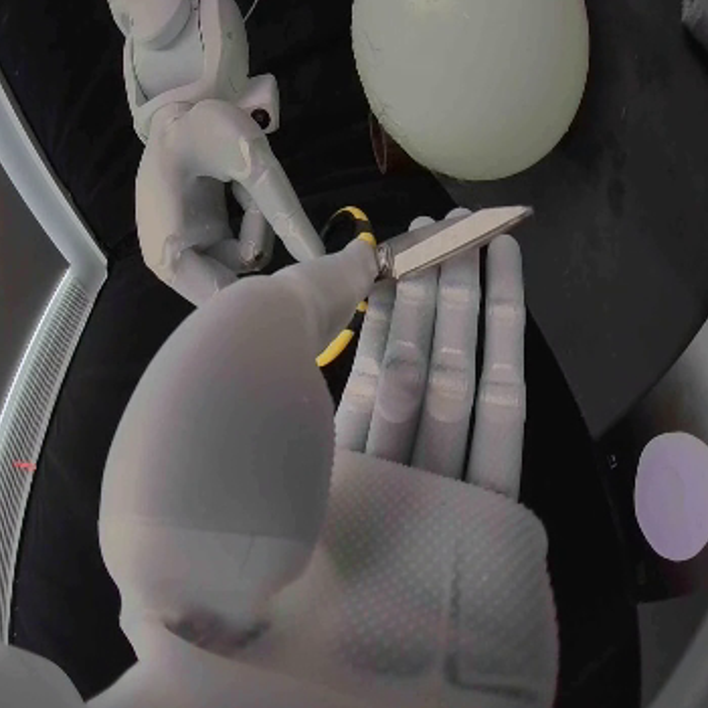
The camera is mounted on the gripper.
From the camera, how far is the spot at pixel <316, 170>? 106 cm.
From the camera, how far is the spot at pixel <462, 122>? 12 cm.
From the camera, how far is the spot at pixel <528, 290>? 28 cm.
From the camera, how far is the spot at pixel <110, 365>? 86 cm.
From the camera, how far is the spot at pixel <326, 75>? 86 cm.
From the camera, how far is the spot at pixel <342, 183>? 100 cm.
